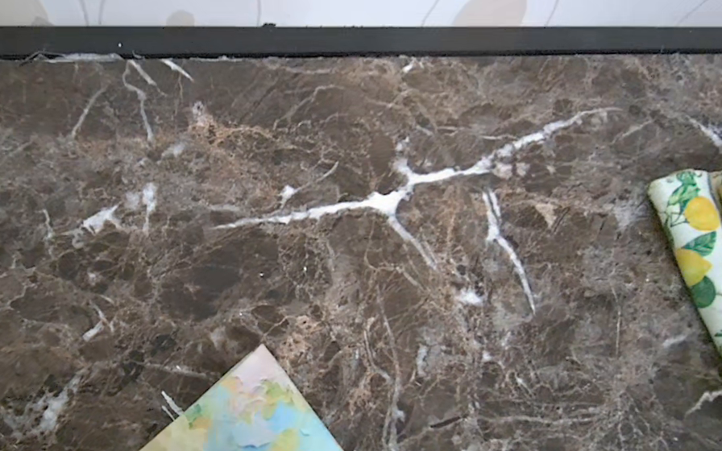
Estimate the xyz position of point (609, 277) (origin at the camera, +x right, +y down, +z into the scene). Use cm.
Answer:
(13.7, 3.0, 37.3)

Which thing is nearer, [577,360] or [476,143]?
[577,360]

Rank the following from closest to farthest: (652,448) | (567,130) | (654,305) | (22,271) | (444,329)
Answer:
(22,271), (444,329), (652,448), (654,305), (567,130)

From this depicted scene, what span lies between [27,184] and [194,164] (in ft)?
0.29

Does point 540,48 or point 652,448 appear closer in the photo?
point 652,448

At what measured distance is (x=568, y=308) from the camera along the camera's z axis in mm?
352

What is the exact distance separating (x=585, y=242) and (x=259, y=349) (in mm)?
213

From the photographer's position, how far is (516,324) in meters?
0.33

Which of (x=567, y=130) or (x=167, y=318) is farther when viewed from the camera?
(x=567, y=130)

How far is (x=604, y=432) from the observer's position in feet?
1.08

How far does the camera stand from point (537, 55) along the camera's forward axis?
423 mm

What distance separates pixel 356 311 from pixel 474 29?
0.771 feet

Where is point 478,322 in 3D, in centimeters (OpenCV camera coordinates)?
(5.9, 5.1, 32.5)

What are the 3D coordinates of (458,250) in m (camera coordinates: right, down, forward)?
(0.050, 0.014, 0.337)

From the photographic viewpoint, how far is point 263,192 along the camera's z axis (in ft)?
0.98

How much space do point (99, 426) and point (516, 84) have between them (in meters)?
0.33

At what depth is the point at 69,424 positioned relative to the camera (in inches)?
8.46

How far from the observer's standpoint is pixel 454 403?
30.0cm

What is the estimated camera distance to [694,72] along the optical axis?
476mm

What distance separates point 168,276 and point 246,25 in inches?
7.13

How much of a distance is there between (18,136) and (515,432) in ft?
0.97

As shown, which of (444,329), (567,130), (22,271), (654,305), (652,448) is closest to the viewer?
(22,271)

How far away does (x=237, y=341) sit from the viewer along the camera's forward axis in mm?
263
